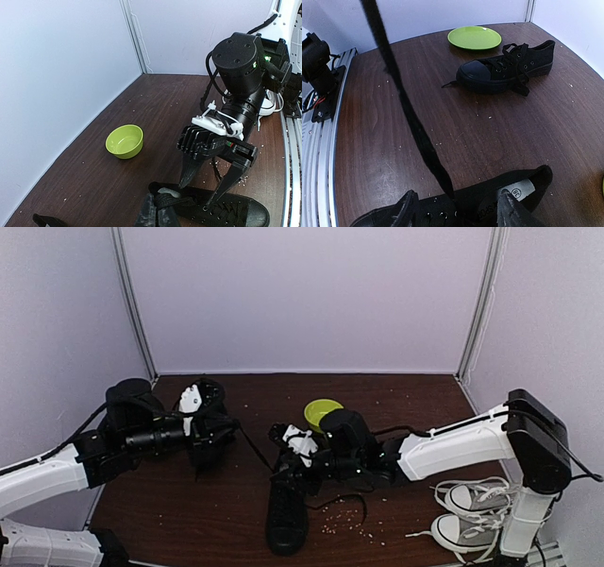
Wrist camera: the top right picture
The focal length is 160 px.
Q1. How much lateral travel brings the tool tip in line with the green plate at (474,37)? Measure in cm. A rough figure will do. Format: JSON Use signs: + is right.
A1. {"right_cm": 5}

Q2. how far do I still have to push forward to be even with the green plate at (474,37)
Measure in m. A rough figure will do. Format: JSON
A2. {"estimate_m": 0.42}

